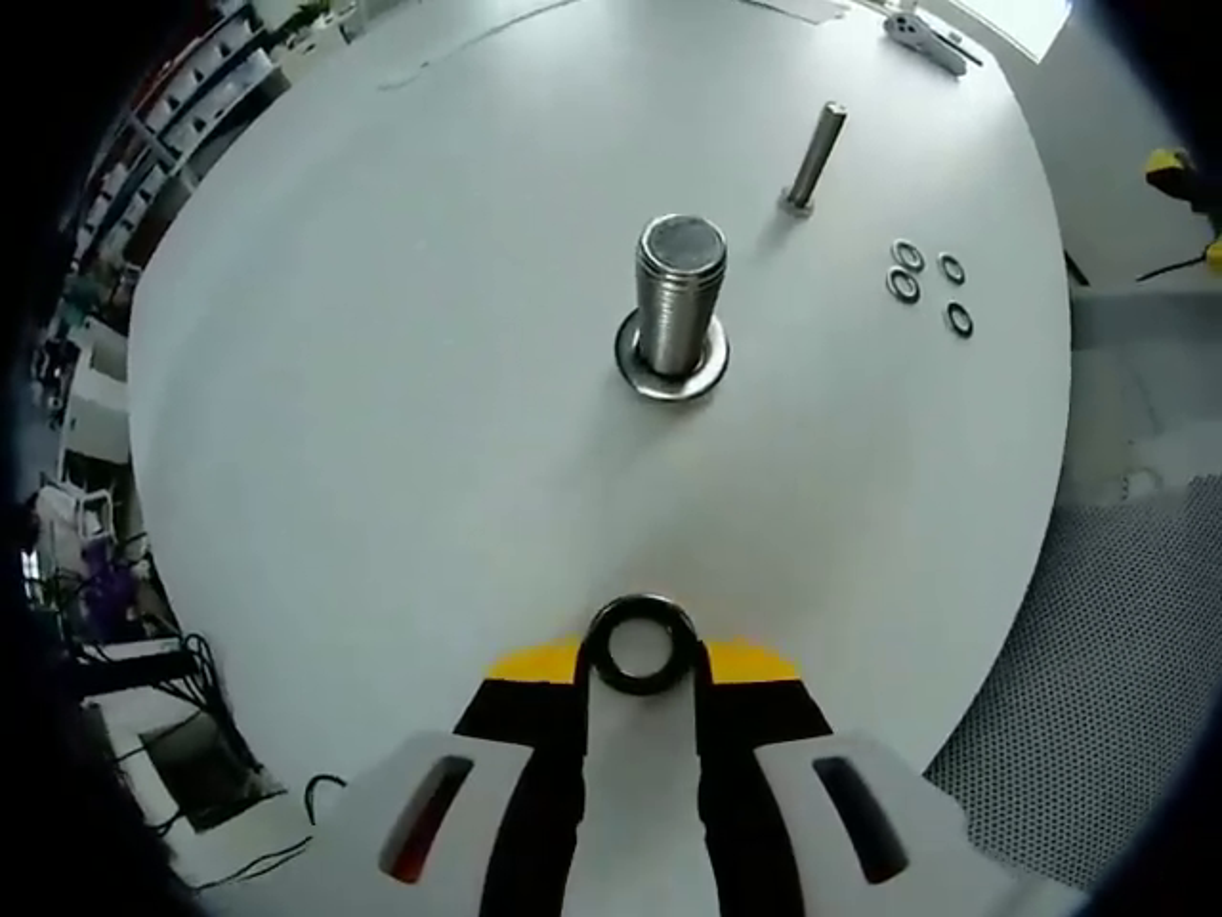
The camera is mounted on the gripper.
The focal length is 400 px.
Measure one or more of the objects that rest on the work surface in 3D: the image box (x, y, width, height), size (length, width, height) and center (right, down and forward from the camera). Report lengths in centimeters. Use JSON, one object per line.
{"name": "large metal bolt", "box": [617, 214, 110, 187], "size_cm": [3.7, 2.6, 7.0], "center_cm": [1.8, -3.7, 10.9]}

